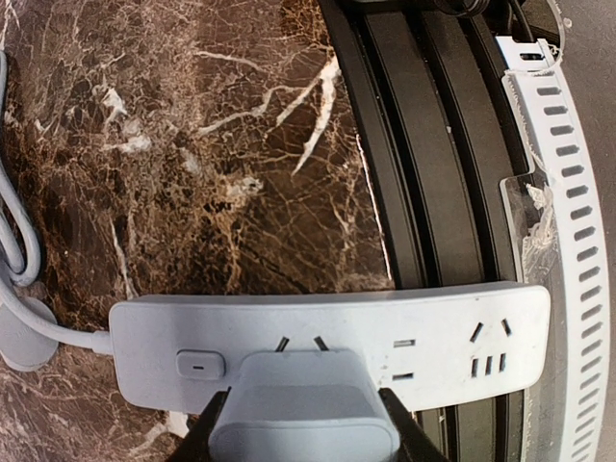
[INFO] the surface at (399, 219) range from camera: 13.3cm
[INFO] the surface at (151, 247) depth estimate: 13.6cm
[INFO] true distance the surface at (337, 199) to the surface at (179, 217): 6.7cm
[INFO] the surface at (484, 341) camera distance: 10.2cm
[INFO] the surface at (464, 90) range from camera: 13.2cm
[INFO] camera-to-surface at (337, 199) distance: 13.4cm
